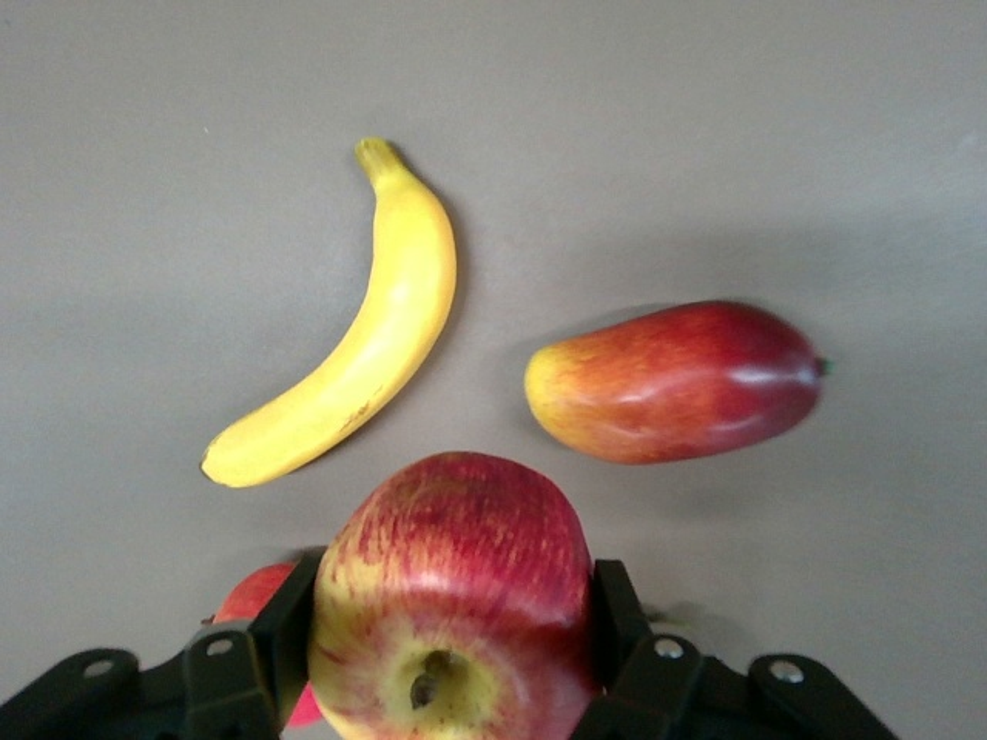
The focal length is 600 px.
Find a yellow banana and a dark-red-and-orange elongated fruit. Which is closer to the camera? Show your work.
Yellow banana: at (346, 361), depth ≈ 26.9 cm
Dark-red-and-orange elongated fruit: at (674, 381), depth ≈ 23.1 cm
Compare the depths: 23.1 < 26.9
Closer: dark-red-and-orange elongated fruit
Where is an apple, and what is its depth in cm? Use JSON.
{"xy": [452, 600], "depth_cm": 12.2}
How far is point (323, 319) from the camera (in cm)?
30.8
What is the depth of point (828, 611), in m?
0.29
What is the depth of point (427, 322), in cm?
26.6
